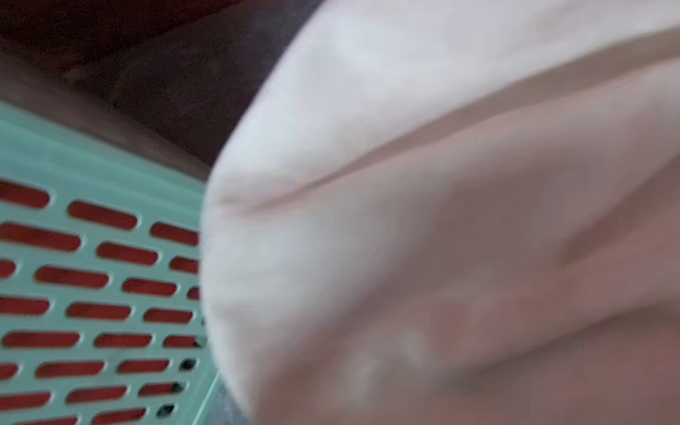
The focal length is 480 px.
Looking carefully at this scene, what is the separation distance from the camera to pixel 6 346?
193mm

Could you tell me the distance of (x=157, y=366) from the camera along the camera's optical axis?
247 mm

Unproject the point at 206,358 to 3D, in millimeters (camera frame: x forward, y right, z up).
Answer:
(269, -68, -73)

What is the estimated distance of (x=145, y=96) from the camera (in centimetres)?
38.3

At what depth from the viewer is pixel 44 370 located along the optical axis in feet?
0.679

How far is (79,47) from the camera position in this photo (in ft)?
1.421

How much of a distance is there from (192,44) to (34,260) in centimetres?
22.1

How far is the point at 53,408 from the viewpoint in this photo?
21.5cm

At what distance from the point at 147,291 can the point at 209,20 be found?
0.211 meters

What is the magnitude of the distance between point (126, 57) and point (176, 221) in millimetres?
240

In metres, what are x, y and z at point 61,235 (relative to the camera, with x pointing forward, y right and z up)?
(0.192, -0.098, -0.008)

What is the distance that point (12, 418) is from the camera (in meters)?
0.205

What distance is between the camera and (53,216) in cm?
18.8

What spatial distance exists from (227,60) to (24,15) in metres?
0.172

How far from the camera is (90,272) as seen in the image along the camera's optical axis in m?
0.205

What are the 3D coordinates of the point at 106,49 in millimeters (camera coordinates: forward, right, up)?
(430, -185, 124)
